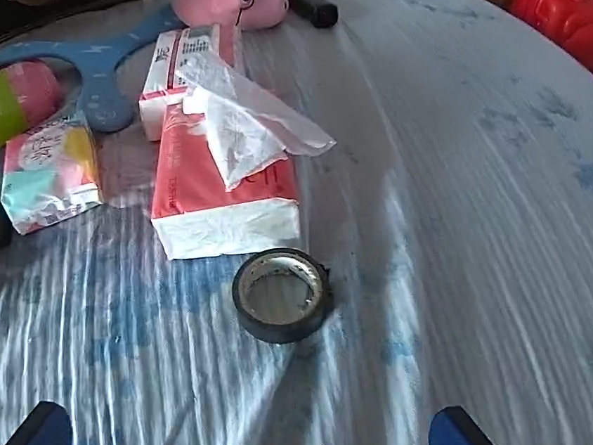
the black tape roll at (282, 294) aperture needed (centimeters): 6
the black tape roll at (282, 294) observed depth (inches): 10
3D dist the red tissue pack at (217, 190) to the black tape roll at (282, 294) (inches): 3
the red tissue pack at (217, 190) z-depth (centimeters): 25
